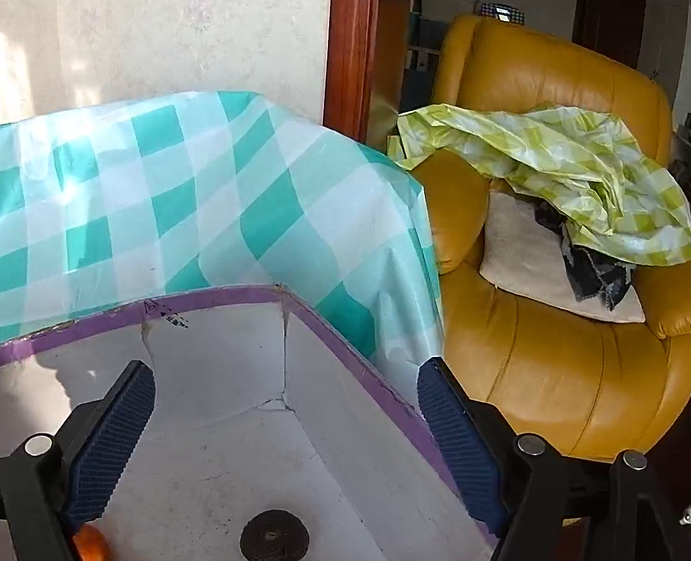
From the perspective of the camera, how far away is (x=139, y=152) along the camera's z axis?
1.315ft

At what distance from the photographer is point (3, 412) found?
16.2 centimetres

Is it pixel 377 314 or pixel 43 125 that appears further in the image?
pixel 43 125

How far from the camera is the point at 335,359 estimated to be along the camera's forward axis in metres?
0.204

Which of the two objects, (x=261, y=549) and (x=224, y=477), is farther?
(x=224, y=477)

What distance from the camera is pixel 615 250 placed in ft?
2.352

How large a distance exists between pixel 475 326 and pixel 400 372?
52.7 cm

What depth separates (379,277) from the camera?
9.29 inches

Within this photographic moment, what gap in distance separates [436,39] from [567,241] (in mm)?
3417

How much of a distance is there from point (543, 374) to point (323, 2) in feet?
2.433

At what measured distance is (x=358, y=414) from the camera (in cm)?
20.0

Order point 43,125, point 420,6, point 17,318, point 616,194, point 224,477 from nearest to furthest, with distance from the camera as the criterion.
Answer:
1. point 224,477
2. point 17,318
3. point 43,125
4. point 616,194
5. point 420,6

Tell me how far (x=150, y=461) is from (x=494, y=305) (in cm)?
67.0

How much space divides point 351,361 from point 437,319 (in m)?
0.068

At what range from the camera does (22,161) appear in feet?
1.147

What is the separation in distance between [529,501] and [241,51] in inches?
28.29

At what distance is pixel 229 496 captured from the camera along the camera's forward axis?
0.224m

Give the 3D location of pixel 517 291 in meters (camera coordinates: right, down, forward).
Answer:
(0.360, 0.024, 0.764)

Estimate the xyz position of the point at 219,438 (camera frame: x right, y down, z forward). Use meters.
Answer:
(-0.087, 0.114, 0.255)

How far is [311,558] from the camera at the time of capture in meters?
0.201

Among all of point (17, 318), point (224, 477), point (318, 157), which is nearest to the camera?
point (224, 477)

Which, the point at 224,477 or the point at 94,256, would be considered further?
the point at 94,256

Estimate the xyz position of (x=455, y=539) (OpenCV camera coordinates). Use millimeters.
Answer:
(55, 118, 148)
